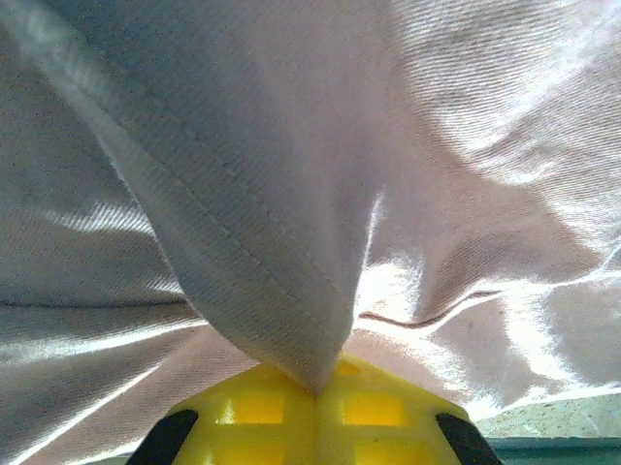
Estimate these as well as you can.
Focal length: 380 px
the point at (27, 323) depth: 8.4 centimeters
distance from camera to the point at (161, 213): 7.3 centimeters
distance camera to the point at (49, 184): 7.4 centimeters
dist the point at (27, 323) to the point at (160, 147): 5.4 centimeters
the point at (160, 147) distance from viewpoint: 6.8 centimeters
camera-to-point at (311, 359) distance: 8.3 centimeters
